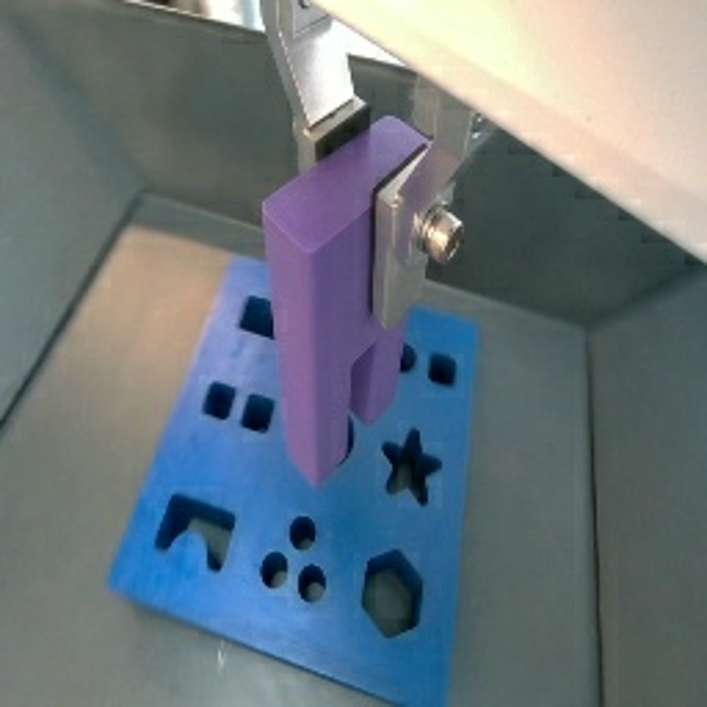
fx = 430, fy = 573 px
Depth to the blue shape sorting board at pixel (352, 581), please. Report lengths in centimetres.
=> Around 29.1 centimetres.
